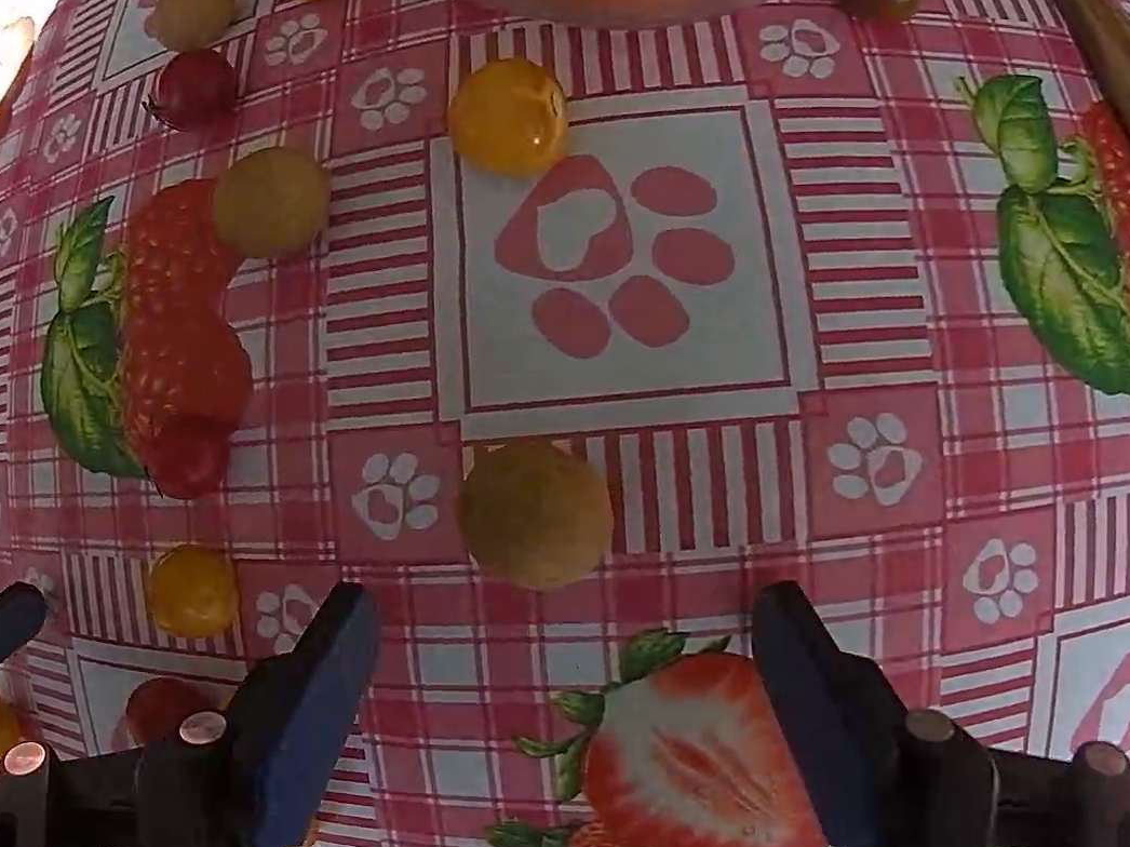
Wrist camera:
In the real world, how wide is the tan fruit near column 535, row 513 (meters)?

0.028 meters

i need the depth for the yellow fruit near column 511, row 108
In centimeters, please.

11.7 centimeters

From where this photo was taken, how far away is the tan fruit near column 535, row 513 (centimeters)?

11.1 centimeters

